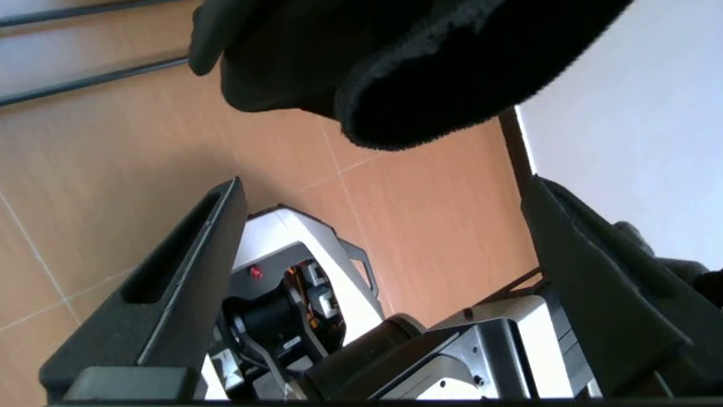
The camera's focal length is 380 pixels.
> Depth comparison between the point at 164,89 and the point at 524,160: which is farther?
The point at 524,160
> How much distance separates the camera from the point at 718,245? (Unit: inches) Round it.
48 in
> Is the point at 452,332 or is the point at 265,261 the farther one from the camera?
The point at 265,261
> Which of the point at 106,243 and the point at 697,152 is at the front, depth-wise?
The point at 106,243
